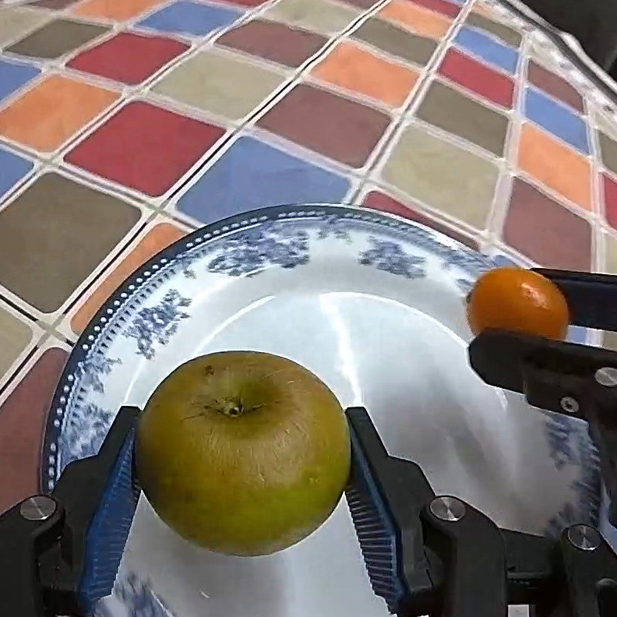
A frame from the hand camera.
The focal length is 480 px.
**Question:** I need the actual distance from the orange at (x=519, y=304) to the blue-and-white plate at (x=403, y=266), not the on-screen one. Give it in millimetres.
**Answer:** 75 mm

**Question:** From the camera's point of view, which is nearer: the orange at (x=519, y=304) or the blue-and-white plate at (x=403, y=266)?
**Answer:** The orange

**Question:** will need to grip the green apple at (x=242, y=453), how wide is it
Give it in millimetres.
**Answer:** 45 mm

**Question:** Please report the distance between the lens and the green apple at (x=242, y=453). Give it in millimetres.
**Answer:** 88 mm

